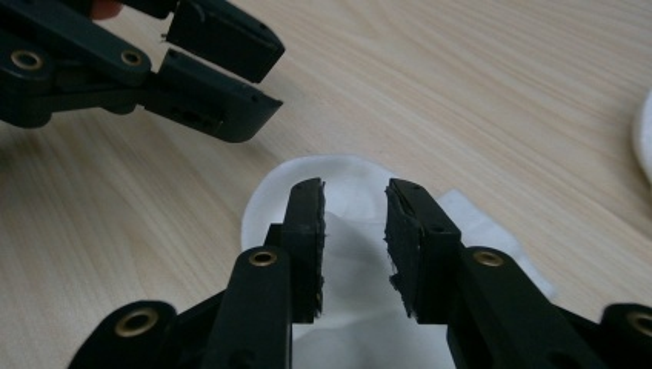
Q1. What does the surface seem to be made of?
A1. Light wood or wood-look laminate

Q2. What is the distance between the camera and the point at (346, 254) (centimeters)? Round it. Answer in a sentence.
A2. The point at (346, 254) sits about 12 centimeters away.

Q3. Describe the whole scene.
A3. Two black jaws reach in from the bottom over a white, soft-looking item lying on a light wood-grain surface. Another pair of black jaws comes in from the upper left. Part of another white object shows at the right edge.

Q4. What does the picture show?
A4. Black gripper jaws are open above a white item on a pale wood-grain surface, with a second black gripper at the upper left.

